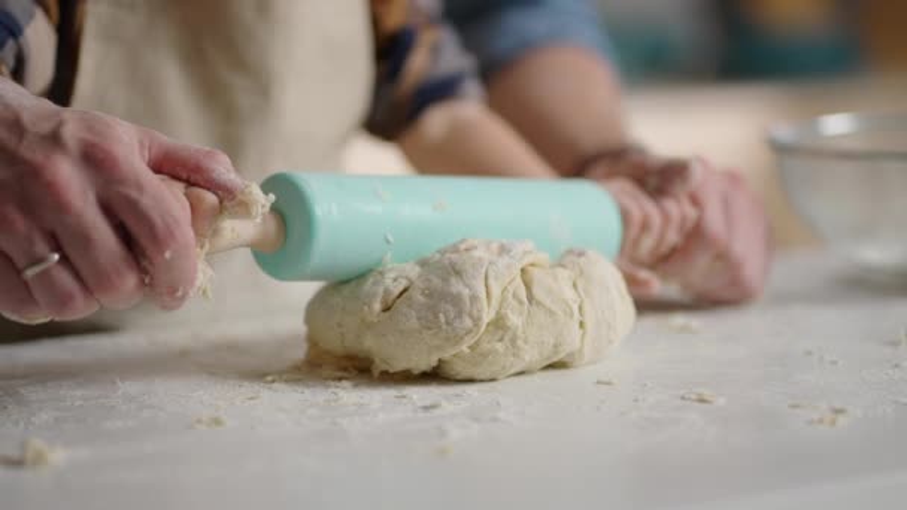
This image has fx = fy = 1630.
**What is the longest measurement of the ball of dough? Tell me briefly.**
16.3 cm, roughly.

